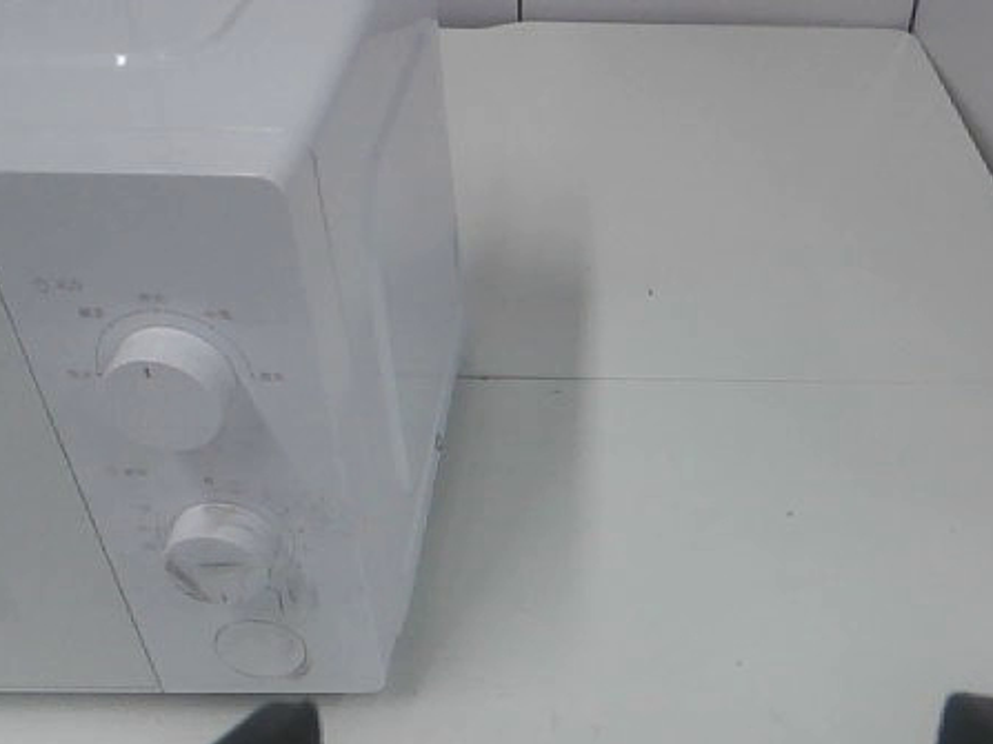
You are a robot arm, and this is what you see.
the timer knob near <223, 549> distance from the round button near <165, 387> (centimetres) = 7
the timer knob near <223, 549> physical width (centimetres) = 4
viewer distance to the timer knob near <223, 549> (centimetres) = 39
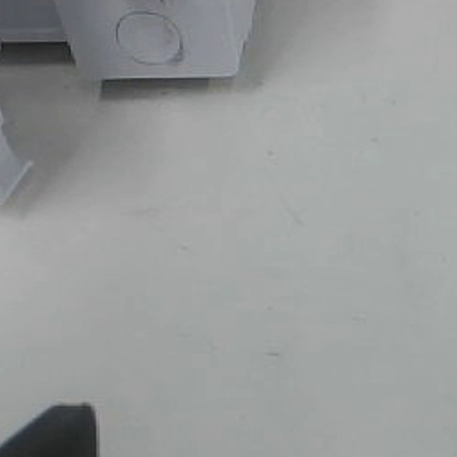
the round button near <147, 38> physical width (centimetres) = 3
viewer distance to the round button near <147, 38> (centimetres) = 50
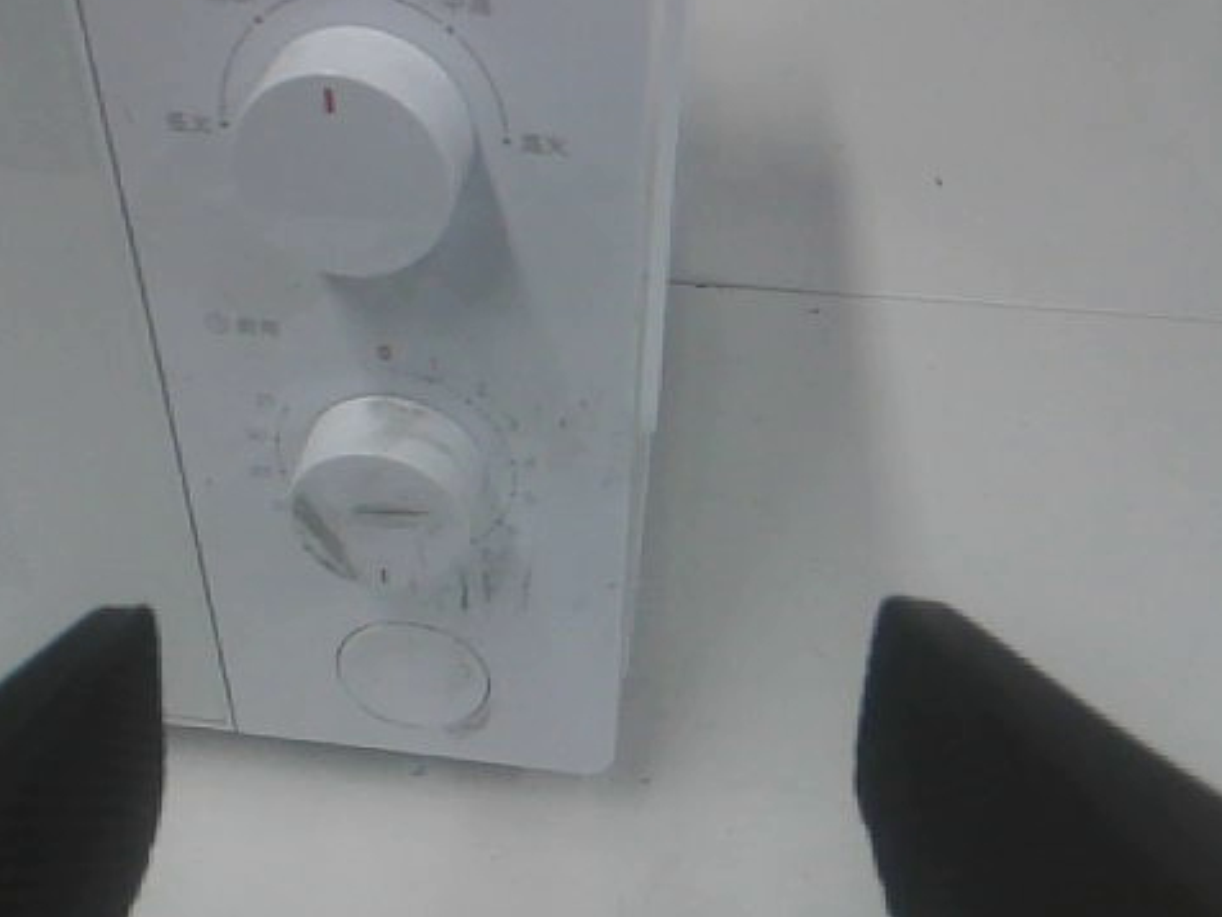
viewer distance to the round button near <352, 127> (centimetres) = 20
